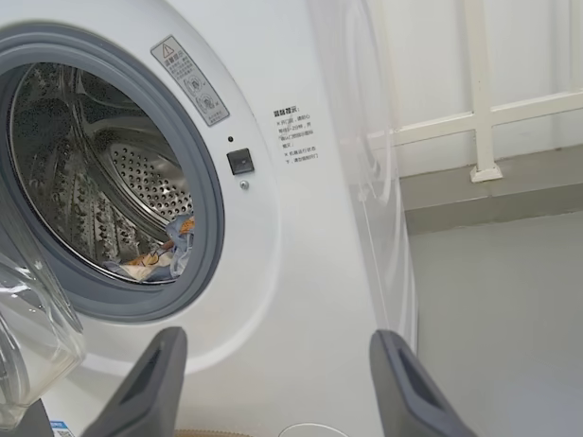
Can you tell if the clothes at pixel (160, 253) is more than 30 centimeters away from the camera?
Yep.

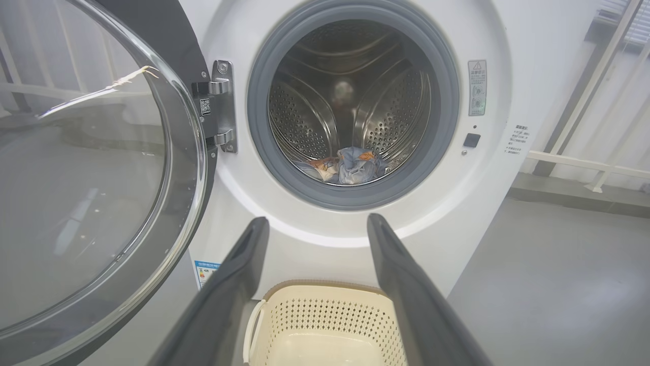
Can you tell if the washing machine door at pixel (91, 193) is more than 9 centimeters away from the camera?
Yep.

